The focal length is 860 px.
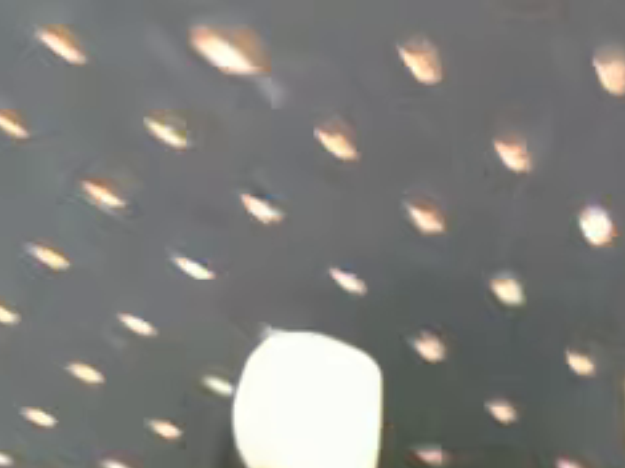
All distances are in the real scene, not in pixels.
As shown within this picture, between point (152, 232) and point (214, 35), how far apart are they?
1.60 inches

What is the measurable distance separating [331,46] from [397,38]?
0.01m

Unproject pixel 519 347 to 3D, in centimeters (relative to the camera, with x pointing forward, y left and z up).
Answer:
(15.6, -3.9, -2.1)

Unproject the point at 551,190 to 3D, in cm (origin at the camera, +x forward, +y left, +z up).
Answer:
(13.9, -4.0, 0.7)

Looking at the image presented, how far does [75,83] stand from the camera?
155 mm

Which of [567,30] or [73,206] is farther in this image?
[73,206]

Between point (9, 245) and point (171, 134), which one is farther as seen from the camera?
point (9, 245)

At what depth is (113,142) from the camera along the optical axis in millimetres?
158

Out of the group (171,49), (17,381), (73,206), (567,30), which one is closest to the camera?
(567,30)

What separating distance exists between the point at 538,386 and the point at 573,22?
0.228ft

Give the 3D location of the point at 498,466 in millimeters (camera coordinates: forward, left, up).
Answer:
(171, -38, -47)

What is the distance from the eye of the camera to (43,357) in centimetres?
18.8

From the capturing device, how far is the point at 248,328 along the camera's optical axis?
0.17 meters

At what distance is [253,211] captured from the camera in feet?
0.52

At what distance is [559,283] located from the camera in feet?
0.48

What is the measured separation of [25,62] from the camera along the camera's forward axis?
15.6 centimetres

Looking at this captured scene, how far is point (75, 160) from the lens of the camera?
0.16 meters

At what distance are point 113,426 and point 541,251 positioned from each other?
0.10 meters

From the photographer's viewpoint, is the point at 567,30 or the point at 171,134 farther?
the point at 171,134

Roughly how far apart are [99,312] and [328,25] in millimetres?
77

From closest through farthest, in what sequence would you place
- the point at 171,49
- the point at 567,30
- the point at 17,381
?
the point at 567,30 → the point at 171,49 → the point at 17,381

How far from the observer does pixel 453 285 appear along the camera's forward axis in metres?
0.15
